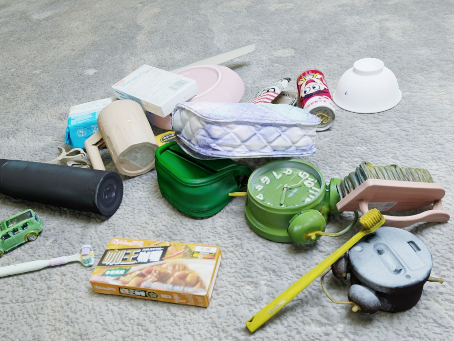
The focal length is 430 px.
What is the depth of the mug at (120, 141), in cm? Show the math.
Edges: (122, 99), (122, 175)
Actual span parallel to the image plane ≈ 12.6 cm
Span in the image = 175 − 99 = 76 px
Depth = focal length × actual span / span in the image = 430 × 12.6 / 76 = 71.3 cm
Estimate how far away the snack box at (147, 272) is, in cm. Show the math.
Edges: (98, 261), (216, 277)
Actual span parallel to the image plane ≈ 14.9 cm
Span in the image = √((216 − 98)² + (277 − 261)²) = 119 px
Depth = focal length × actual span / span in the image = 430 × 14.9 / 119 = 53.8 cm
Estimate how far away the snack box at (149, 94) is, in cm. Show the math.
Edges: (111, 87), (197, 92)
Actual span parallel to the image plane ≈ 15.5 cm
Span in the image = √((197 − 111)² + (92 − 87)²) = 86 px
Depth = focal length × actual span / span in the image = 430 × 15.5 / 86 = 77.5 cm
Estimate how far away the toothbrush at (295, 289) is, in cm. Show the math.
Edges: (245, 325), (381, 213)
Actual span parallel to the image plane ≈ 19.0 cm
Span in the image = √((381 − 245)² + (325 − 213)²) = 176 px
Depth = focal length × actual span / span in the image = 430 × 19.0 / 176 = 46.4 cm
